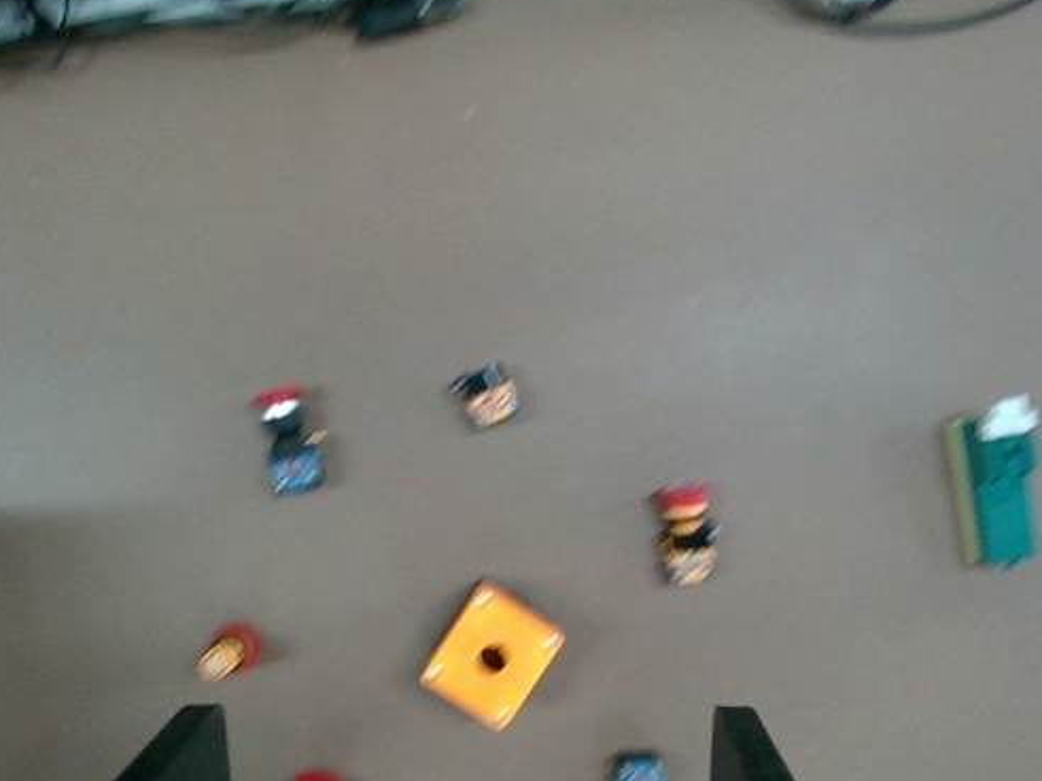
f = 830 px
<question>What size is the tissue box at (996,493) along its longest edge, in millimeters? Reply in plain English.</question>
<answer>130 millimeters.</answer>
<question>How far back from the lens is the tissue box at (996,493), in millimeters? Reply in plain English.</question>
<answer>655 millimeters or so.</answer>
